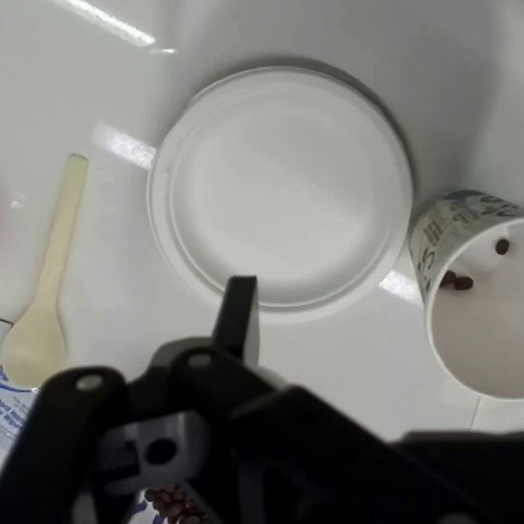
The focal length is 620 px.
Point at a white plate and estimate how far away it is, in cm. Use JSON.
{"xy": [281, 178], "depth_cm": 35.7}
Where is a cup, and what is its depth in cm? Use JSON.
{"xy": [506, 326], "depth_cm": 33.5}
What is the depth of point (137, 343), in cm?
38.5
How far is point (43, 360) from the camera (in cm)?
37.5
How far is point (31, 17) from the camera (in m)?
0.331
